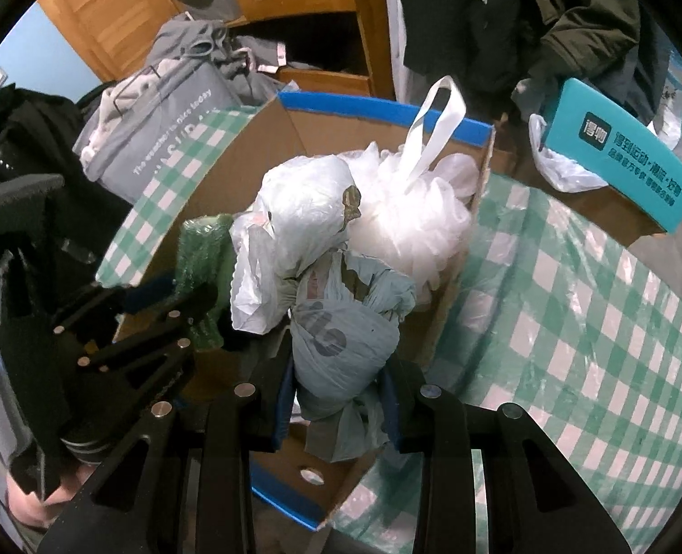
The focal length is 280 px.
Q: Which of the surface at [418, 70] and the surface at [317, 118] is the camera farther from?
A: The surface at [418, 70]
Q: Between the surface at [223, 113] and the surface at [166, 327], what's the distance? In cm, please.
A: About 46.7 centimeters
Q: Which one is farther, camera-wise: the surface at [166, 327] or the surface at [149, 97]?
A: The surface at [149, 97]
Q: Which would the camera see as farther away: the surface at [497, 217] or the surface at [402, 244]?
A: The surface at [497, 217]
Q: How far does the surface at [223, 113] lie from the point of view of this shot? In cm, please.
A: About 42.4 centimeters
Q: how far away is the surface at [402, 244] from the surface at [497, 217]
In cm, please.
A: About 16.5 centimeters
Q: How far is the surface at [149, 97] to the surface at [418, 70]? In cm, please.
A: About 50.3 centimeters
